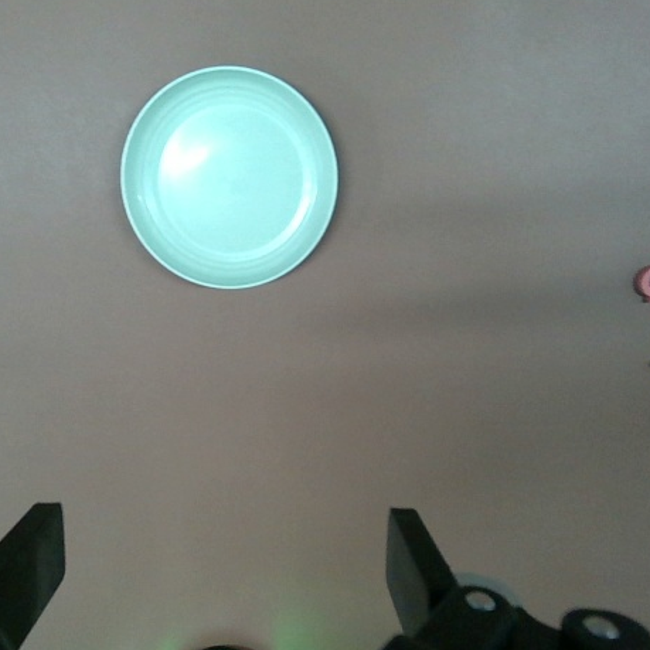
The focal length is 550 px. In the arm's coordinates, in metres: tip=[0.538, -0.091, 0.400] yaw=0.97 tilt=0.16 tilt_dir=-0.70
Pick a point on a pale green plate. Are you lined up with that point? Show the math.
Pale green plate: at (227, 155)
Spot straight below the gripper: (258, 289)
Error right in the picture ≈ -0.026 m
Error up in the picture ≈ 0.131 m
Picture right, in the arm's axes = (cos(yaw), sin(yaw)) = (cos(0.97), sin(0.97)) = (0.565, 0.825)
Picture up, in the arm's axes = (-sin(yaw), cos(yaw)) = (-0.825, 0.565)
Move = error right × picture right + error up × picture up = -0.026 × (0.565, 0.825) + 0.131 × (-0.825, 0.565) = (-0.123, 0.053) m
Goal = tip + move = (0.538, -0.091) + (-0.123, 0.053) = (0.415, -0.038) m
Length of the move = √((-0.123)² + 0.053²) = 0.134 m
Lined up (within 0.02 m)? 0.134 ≥ 0.02, so no
